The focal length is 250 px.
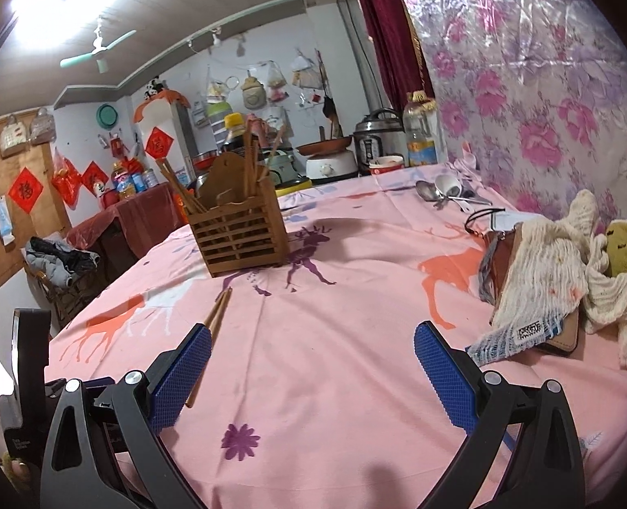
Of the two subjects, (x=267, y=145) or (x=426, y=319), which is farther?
(x=267, y=145)

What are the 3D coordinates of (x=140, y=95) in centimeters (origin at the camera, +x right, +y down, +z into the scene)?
(-223.7, -205.0, 216.3)

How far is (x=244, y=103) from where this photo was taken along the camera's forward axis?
2221 mm

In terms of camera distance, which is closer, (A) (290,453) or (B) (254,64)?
(A) (290,453)

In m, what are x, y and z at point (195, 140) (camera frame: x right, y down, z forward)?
(-1.352, -1.308, 2.442)

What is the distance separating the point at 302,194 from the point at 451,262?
0.554 m

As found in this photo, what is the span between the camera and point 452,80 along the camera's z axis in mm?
463

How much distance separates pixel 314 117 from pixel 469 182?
85.52 inches

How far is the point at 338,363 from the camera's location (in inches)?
7.71

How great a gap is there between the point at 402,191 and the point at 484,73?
0.368 m

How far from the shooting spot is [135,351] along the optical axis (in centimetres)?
26.2

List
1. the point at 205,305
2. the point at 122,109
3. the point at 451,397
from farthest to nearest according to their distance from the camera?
the point at 122,109
the point at 205,305
the point at 451,397

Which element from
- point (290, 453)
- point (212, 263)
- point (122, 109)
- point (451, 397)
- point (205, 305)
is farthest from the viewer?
point (122, 109)

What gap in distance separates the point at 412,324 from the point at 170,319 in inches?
12.73

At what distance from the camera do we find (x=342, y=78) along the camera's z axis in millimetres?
1931

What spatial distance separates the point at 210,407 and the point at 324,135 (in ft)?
8.512

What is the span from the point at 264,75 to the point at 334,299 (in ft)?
8.883

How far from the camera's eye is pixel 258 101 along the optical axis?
2.197 meters

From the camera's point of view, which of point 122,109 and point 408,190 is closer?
point 408,190

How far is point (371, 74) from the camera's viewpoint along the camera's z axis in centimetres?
188.3

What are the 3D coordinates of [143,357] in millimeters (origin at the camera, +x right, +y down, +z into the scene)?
(-219, 133, 248)

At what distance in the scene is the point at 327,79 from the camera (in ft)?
6.561

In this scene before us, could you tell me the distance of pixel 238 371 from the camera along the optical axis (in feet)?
0.690
